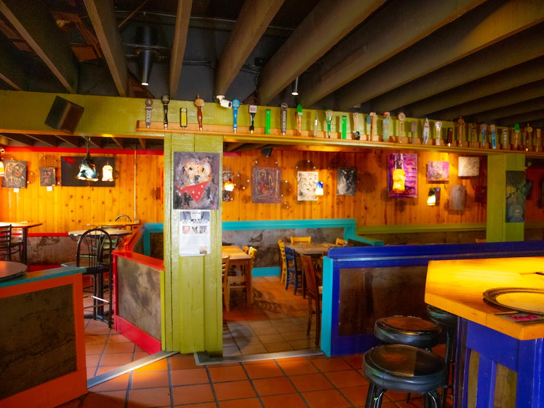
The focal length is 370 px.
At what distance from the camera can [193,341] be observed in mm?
3912

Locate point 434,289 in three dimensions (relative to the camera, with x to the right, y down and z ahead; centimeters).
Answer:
(94, 50, 214)

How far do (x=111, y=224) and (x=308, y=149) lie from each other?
3986 millimetres

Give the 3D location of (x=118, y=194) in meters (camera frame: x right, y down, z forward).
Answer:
(-3.30, -0.20, 8.09)

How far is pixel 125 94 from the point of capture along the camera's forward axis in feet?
12.0

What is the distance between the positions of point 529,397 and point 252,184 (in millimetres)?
6744

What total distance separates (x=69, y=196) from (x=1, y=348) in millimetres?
5902

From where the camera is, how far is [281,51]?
3153mm

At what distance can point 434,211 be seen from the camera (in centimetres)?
900

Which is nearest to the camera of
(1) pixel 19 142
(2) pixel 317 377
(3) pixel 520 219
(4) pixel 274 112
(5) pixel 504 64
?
(5) pixel 504 64

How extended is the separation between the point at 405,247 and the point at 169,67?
123 inches

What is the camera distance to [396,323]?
2540 millimetres

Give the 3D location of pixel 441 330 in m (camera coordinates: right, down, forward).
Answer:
(1.15, 0.85, 2.50)

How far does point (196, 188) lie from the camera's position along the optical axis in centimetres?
382

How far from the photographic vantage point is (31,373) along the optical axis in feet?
9.23

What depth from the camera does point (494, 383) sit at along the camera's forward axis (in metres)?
1.81

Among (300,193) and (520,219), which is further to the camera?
(300,193)

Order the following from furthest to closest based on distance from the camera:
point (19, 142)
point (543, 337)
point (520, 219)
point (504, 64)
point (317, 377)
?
point (19, 142), point (520, 219), point (317, 377), point (504, 64), point (543, 337)

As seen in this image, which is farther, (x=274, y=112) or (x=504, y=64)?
(x=274, y=112)

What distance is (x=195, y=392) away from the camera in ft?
10.4

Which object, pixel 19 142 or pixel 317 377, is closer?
pixel 317 377

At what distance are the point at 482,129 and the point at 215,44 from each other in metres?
3.56

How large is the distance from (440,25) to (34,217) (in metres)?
8.36
